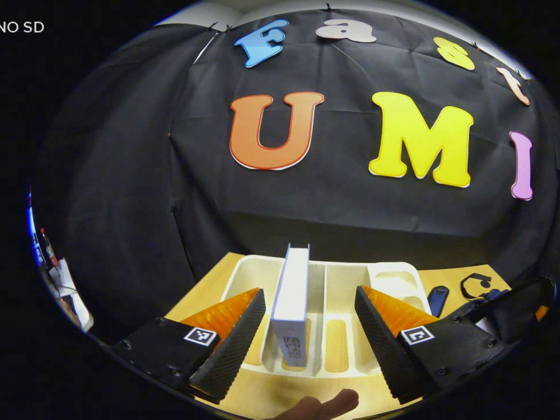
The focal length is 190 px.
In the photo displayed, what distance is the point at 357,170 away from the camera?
1.540ft

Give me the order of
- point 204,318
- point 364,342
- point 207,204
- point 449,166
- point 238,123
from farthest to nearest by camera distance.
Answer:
point 207,204 → point 238,123 → point 449,166 → point 364,342 → point 204,318

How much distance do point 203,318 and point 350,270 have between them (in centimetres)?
28.1

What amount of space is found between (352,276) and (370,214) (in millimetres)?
252

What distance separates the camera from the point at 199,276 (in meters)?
0.809

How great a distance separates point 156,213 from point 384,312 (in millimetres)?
758

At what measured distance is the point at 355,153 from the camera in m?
0.459

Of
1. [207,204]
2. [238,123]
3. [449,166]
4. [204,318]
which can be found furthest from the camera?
[207,204]

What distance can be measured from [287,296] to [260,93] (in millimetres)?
623

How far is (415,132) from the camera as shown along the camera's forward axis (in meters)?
0.371

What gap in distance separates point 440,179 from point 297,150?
439 millimetres

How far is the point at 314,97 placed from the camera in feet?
1.468

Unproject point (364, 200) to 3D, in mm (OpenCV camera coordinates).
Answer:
(236, -30, 480)

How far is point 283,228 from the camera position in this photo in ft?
1.884

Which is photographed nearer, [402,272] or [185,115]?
[402,272]

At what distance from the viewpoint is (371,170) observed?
1.488ft

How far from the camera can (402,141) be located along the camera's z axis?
39.8cm

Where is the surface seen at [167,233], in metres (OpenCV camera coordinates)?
(-0.471, 0.102, 0.653)

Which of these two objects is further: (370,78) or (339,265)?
(370,78)

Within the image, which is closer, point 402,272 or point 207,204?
point 402,272

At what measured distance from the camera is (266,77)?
0.463 metres

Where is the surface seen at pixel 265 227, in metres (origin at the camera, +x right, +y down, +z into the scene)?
(-0.047, 0.065, 0.596)

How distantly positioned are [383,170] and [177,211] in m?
0.757
